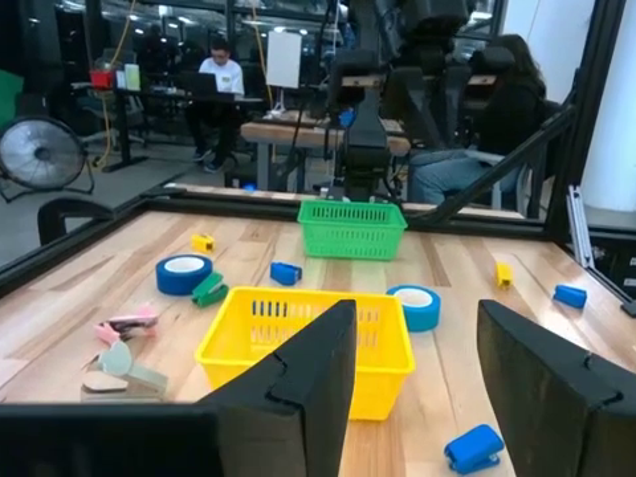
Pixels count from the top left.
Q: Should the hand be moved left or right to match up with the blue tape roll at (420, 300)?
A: Right, as far as I can tell.
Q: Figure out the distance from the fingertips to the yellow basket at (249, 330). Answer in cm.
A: It measures 31.2 cm.
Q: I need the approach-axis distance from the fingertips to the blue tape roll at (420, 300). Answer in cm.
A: 32.5 cm along the approach axis.
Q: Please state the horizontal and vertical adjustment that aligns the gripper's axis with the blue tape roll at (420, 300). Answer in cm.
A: It's 3.2 cm right and 16.4 cm down in the gripper's frame.
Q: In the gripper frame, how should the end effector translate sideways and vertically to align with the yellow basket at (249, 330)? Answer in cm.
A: Aligning the claw with the yellow basket at (249, 330) in the tool frame takes 12.9 cm left and 15.1 cm down.
